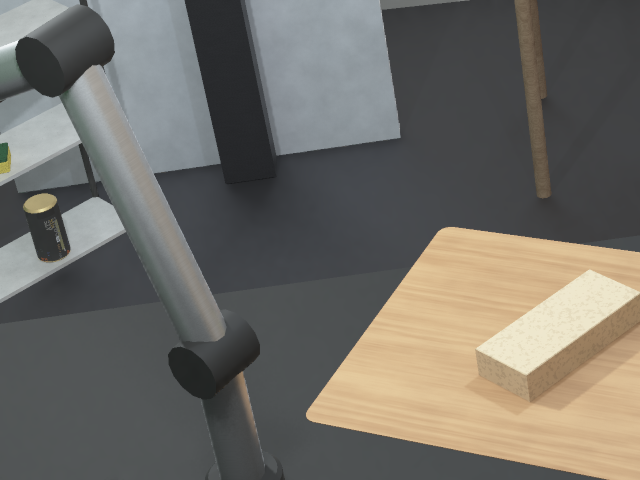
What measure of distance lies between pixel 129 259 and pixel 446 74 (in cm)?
85.5

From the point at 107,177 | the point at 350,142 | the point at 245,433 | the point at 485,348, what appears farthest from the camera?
the point at 350,142

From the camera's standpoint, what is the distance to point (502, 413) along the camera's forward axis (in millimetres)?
1717

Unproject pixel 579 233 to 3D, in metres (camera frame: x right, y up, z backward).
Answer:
(0.475, 0.012, -3.380)

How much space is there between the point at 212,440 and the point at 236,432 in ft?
0.09

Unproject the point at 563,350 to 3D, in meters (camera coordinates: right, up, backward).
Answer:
(0.229, -0.104, -1.731)

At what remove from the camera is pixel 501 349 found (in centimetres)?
174.4

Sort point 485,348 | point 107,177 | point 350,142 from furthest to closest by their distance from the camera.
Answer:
point 350,142
point 485,348
point 107,177

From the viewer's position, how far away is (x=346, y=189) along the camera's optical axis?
11.940ft

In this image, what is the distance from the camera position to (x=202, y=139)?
3764 millimetres

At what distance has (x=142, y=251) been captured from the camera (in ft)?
5.01

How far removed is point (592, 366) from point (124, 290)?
1.82 meters

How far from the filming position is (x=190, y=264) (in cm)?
154.0

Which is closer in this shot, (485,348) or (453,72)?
(485,348)

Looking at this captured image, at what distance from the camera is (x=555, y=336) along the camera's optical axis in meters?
1.75

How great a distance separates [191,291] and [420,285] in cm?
42.6

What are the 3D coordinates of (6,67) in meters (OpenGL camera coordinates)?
(-0.255, 0.140, -1.499)

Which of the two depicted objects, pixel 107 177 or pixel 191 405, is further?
pixel 191 405

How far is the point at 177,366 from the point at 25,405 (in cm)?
33.2

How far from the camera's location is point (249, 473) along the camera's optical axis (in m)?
1.63

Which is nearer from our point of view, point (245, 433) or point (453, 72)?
point (245, 433)

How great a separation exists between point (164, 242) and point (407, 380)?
360 mm

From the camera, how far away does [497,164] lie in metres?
3.63
